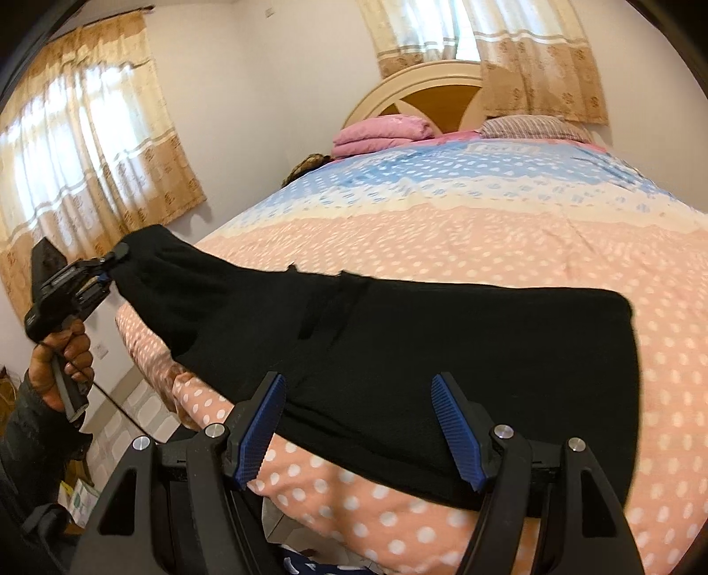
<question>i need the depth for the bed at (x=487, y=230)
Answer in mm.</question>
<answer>317</answer>
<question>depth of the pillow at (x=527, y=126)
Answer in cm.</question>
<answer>104.7</answer>
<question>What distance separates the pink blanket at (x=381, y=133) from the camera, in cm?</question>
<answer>136.9</answer>
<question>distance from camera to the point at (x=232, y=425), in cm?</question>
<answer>7.7</answer>
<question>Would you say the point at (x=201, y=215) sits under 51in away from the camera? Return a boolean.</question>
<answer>False</answer>
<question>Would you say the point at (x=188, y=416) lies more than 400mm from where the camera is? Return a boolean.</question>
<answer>False</answer>
